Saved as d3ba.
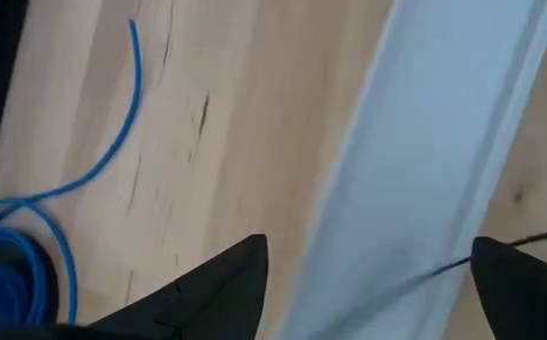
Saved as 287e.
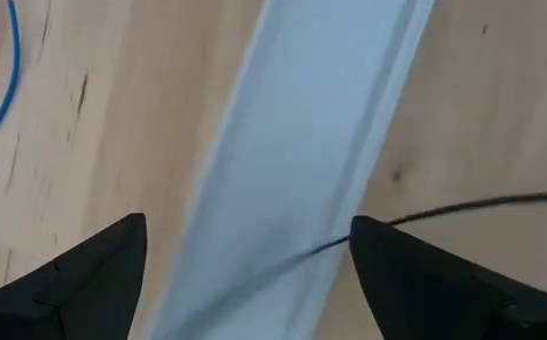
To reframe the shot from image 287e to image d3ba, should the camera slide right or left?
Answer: Left.
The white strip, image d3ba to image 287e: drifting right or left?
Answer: Left.
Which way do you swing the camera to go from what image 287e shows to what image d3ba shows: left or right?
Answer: Left.
